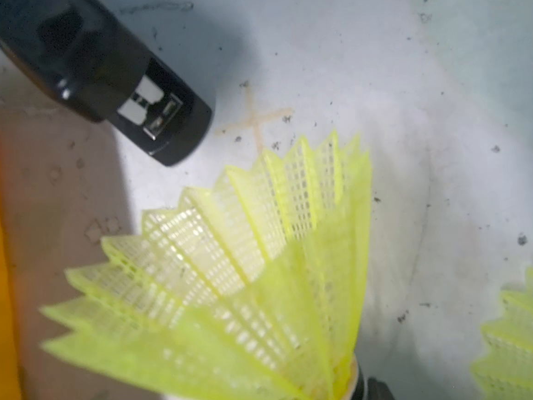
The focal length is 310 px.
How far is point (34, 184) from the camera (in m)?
0.131
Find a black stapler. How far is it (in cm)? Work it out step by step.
Location: (80, 46)
Edges: (37, 86), (108, 9)
Apparent size = sqrt((108 - 37)^2 + (86 - 9)^2) = 105 px
True size: about 2.9 cm
Depth = focal length * true size / apparent size = 310 * 2.9 / 105 = 8.6 cm
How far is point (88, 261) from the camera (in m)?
0.123
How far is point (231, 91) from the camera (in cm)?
12.5
